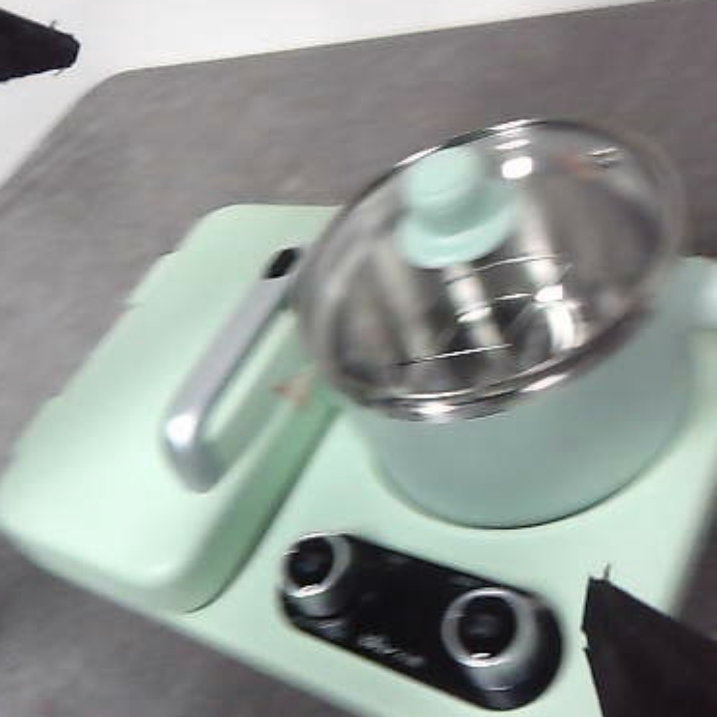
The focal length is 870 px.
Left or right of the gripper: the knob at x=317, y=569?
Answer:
right
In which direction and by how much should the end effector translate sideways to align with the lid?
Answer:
right by 0.087 m
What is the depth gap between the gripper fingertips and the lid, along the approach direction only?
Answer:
0.239 m
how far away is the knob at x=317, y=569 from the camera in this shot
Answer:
0.382 m
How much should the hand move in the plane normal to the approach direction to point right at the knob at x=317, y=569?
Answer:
right by 0.014 m and down by 0.134 m
